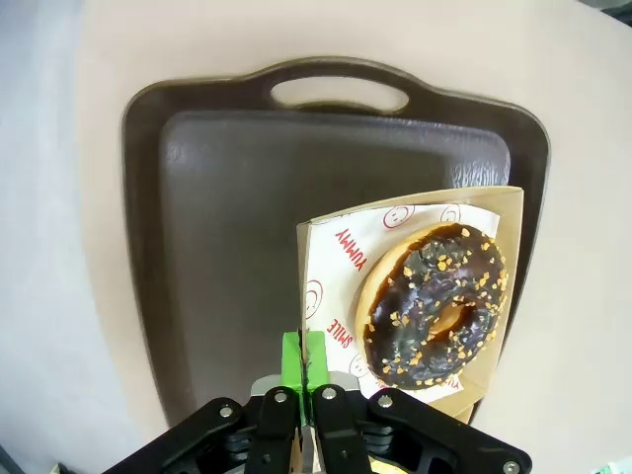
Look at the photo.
The 3D distance between the surface at (553, 241) and the nut-flecked chocolate donut at (434, 305) comes to 16 centimetres.
The 3D distance between the surface at (160, 393) and the surface at (203, 269) comes to 13 centimetres.
The estimated depth of the surface at (509, 432) from the camera is 31 centimetres.
Of the two, the nut-flecked chocolate donut at (434, 305) and the surface at (553, 241), the farther is the surface at (553, 241).
distance from the surface at (229, 434) to the surface at (270, 185) is roughly 18 centimetres
